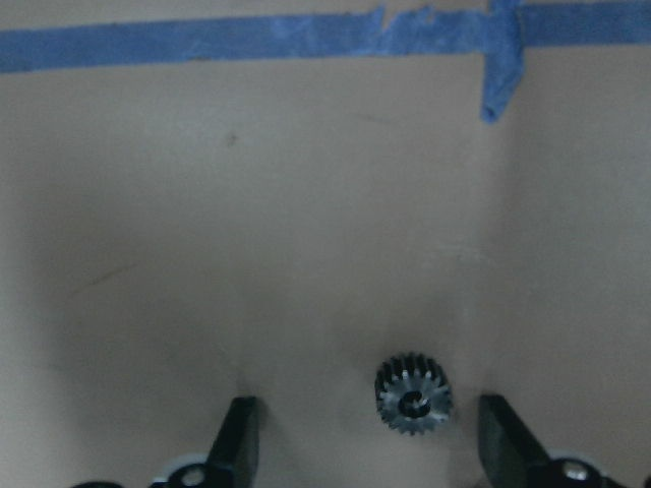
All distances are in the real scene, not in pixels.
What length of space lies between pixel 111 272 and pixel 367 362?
8.0cm

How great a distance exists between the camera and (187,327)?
142 mm

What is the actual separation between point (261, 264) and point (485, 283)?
64mm

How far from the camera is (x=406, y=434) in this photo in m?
0.150

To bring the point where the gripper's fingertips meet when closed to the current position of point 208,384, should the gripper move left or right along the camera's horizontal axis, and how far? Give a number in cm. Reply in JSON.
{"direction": "left", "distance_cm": 5.0}

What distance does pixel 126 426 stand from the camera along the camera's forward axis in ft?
0.500

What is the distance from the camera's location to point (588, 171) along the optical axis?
0.411 feet

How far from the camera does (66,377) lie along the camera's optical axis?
0.148m

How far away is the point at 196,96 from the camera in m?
0.123

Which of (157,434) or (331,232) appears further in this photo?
(157,434)

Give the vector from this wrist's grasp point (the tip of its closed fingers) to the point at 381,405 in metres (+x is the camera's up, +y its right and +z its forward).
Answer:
(0.011, 0.003, -0.021)

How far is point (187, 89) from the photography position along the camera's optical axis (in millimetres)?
123

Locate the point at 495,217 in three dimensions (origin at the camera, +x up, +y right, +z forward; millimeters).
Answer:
(8, 46, 129)

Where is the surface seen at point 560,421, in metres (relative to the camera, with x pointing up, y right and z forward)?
(-0.055, 0.073, 0.147)

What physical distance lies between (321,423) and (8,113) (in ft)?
0.415

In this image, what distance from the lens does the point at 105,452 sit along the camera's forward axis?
156mm

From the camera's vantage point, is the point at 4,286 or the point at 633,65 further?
the point at 4,286

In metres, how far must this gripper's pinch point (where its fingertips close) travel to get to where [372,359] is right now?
0.029

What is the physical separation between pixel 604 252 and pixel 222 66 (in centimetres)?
11.5

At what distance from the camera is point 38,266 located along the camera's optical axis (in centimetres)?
13.8

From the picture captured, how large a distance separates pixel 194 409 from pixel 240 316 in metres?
0.036

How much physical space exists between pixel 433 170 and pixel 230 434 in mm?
89

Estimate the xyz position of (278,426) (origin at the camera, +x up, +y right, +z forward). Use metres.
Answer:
(-0.058, -0.016, 0.151)

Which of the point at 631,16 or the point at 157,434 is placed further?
the point at 157,434
